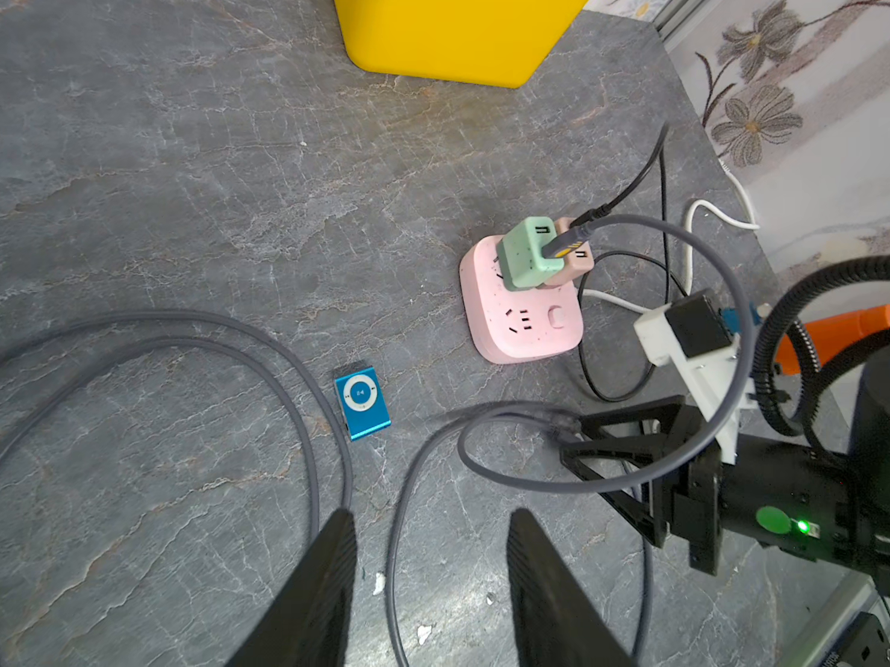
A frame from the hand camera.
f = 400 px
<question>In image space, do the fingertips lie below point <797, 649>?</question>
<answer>no</answer>
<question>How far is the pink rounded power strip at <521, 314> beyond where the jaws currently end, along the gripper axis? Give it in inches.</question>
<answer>roughly 8.8in</answer>
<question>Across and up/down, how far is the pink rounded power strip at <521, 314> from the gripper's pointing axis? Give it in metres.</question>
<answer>right: 0.077m; down: 0.067m</answer>
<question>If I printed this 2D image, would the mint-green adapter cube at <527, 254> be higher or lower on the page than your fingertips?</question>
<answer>higher</answer>
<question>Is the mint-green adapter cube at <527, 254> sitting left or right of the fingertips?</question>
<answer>right</answer>
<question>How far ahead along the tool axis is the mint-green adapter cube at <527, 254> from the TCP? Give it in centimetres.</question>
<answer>roughly 21.5cm</answer>
